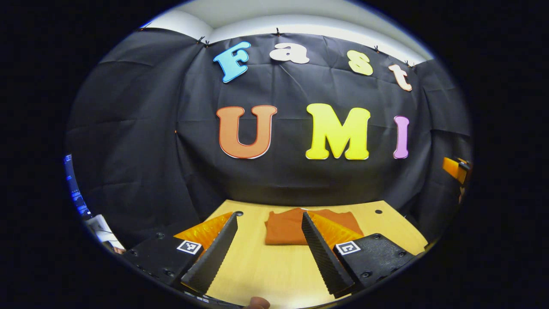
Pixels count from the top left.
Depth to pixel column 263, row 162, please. about 68.6 cm
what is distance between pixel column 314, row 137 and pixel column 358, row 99 about 36.4 cm
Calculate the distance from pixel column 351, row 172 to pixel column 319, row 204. about 27.9 cm
